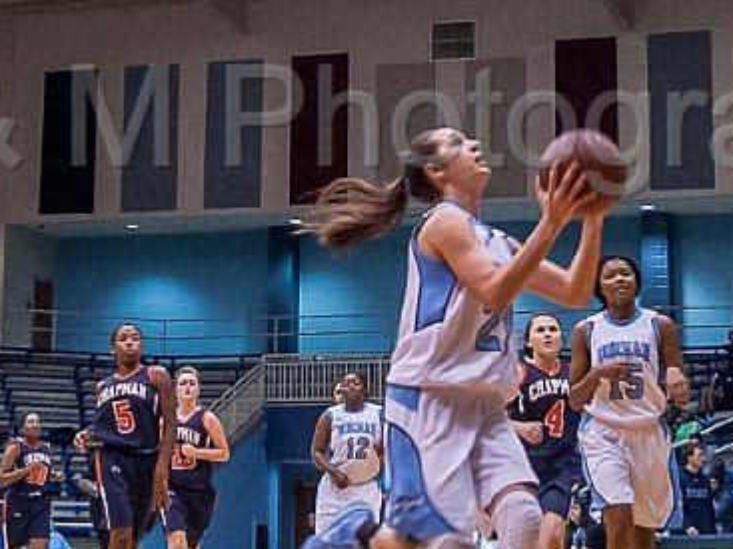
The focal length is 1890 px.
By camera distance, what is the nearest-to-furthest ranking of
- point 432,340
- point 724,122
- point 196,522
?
point 432,340 < point 196,522 < point 724,122

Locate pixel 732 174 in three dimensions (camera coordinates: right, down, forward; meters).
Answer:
(5.64, -1.53, 28.91)

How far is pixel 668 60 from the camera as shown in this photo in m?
29.5

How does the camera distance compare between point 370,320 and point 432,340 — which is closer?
point 432,340

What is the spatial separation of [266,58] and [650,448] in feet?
78.9

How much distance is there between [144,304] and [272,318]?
2897mm

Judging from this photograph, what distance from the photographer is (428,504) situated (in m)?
5.38

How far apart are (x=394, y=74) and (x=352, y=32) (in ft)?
3.46

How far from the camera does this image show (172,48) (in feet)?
106

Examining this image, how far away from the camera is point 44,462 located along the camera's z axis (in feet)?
49.6

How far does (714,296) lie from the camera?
3242cm

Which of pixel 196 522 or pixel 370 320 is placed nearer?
pixel 196 522

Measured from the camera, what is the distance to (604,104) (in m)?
29.7

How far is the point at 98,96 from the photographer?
1285 inches

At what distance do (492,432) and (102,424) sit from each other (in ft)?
17.1

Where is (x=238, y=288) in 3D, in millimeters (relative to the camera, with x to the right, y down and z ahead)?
(-2296, 236, 34909)

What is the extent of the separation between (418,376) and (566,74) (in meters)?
25.1

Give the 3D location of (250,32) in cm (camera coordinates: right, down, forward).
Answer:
(-195, -407, 3203)

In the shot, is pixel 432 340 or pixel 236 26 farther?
pixel 236 26

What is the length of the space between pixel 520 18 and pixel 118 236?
9.01 m

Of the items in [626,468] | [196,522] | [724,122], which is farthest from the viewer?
[724,122]

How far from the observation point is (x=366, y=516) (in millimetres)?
6123

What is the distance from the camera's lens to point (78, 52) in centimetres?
3285
